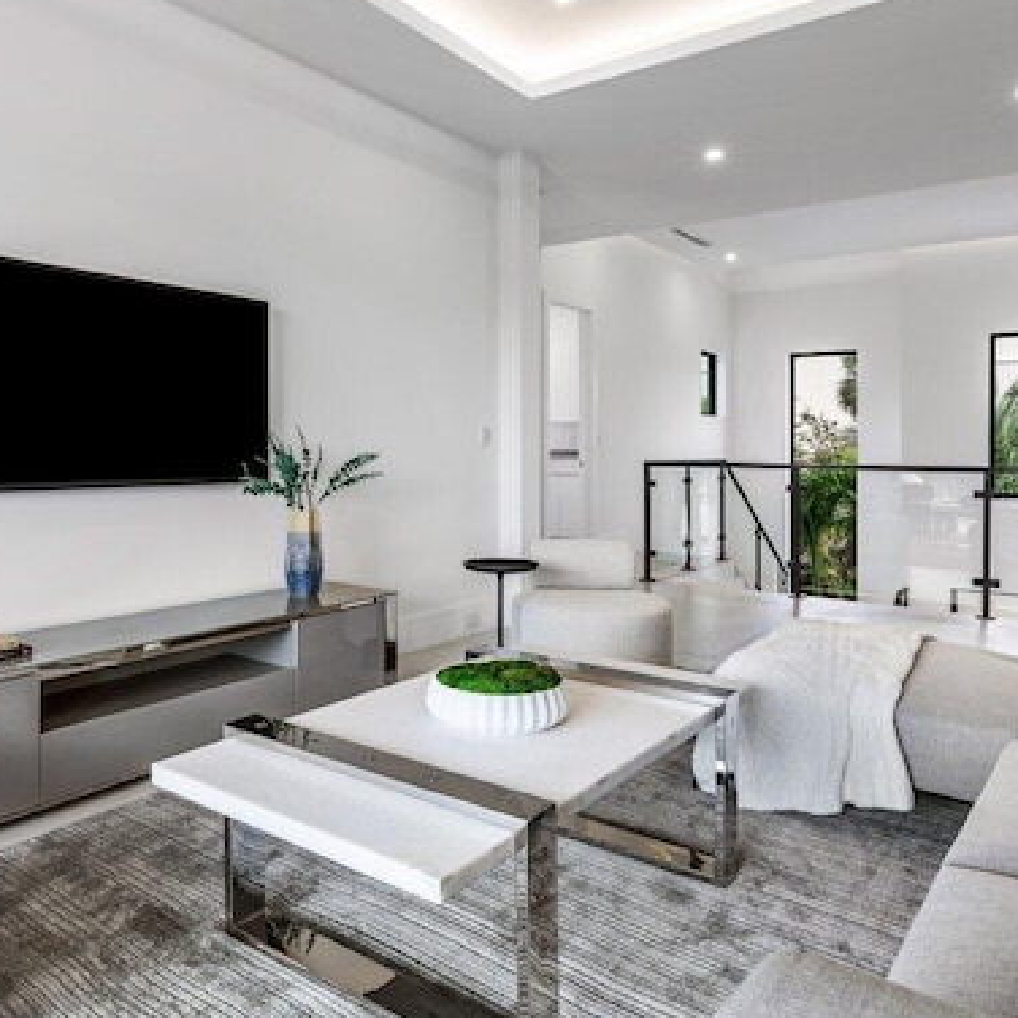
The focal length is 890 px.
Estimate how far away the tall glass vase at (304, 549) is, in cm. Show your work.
Edge pixels: (304, 508), (304, 602)
True size ≈ 39.4 cm
Size in the image = 602 − 508 = 94 px
Depth = focal length × true size ÷ size in the image = 890 × 39.4 ÷ 94 = 373.0 cm
